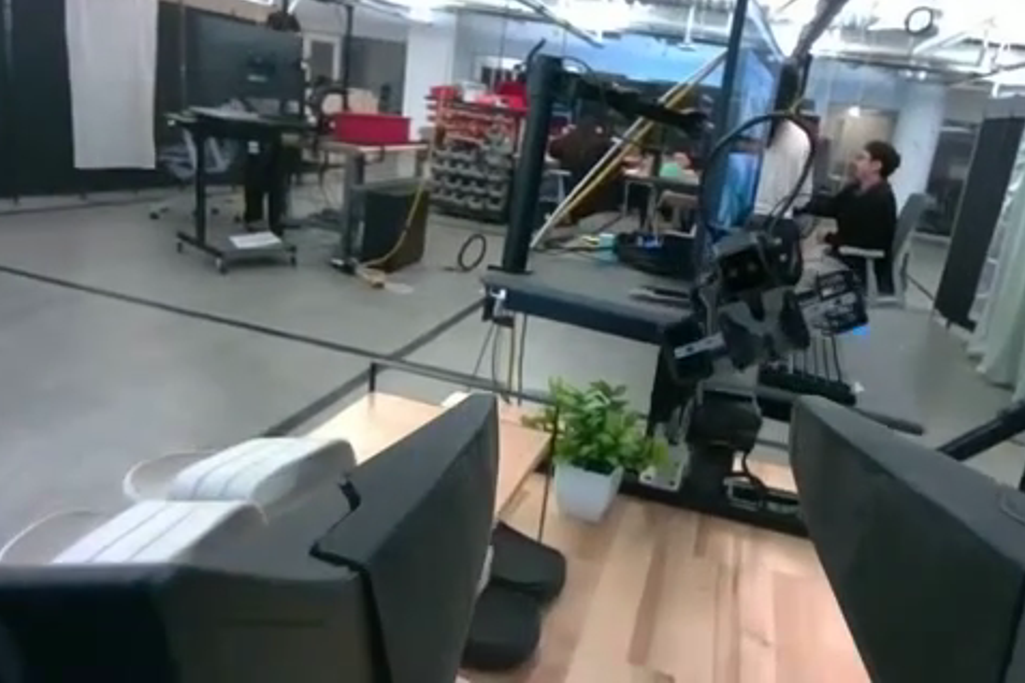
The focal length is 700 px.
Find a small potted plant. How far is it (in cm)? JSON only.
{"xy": [604, 447], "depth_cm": 79.8}
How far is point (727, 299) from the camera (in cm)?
63.7
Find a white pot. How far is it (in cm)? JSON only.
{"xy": [585, 490], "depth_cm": 81.9}
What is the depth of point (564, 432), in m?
0.81
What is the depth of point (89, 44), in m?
4.28
